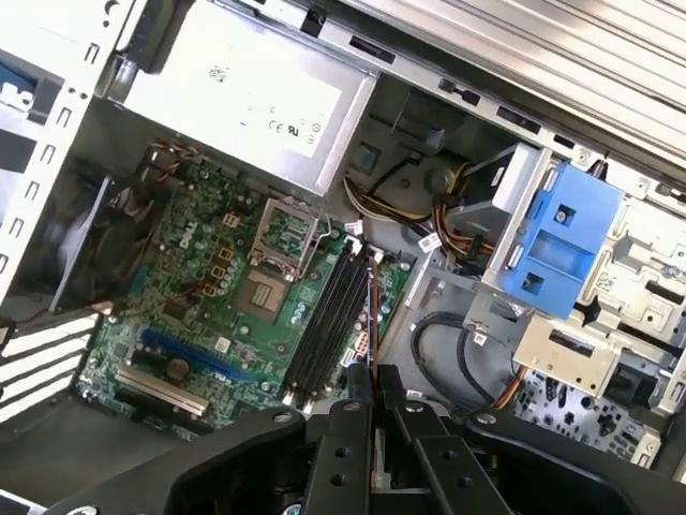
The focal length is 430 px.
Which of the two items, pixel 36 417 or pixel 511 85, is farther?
pixel 36 417

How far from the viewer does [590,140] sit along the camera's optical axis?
0.237 metres

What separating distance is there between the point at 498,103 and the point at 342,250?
7.40 inches

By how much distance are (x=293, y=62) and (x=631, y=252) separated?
0.745ft

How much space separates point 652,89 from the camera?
23.6 centimetres

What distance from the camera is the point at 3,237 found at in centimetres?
23.2

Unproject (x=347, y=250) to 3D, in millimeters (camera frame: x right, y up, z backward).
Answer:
(3, 11, -380)

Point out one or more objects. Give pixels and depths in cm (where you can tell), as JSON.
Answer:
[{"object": "blue drive bracket", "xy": [564, 243], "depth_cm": 24.5}, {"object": "grey power supply", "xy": [247, 97], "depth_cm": 24.5}, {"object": "ram", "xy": [372, 312]}]

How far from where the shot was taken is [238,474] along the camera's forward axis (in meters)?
0.095

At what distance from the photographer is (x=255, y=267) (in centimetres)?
39.1

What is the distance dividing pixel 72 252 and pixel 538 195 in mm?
278

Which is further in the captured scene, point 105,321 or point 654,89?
point 105,321

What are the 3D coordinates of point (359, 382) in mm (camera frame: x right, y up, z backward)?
(6, -42, -149)

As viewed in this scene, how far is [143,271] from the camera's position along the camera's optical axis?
389 millimetres

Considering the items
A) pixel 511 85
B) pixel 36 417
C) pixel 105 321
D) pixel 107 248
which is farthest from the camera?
pixel 105 321

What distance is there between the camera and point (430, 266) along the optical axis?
39.8 centimetres

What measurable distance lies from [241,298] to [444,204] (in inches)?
7.85

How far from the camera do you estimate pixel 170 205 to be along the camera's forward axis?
387 mm
